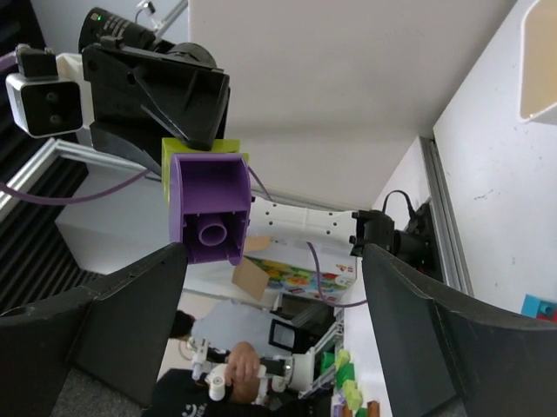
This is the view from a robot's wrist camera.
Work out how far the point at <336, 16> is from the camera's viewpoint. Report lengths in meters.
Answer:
0.619
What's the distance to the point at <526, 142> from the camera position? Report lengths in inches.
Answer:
17.8
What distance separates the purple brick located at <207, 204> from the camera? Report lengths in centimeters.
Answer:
15.1
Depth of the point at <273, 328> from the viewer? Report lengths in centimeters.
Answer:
235.1
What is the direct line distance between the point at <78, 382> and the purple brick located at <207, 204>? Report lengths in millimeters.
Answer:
87
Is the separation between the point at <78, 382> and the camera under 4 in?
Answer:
Yes.
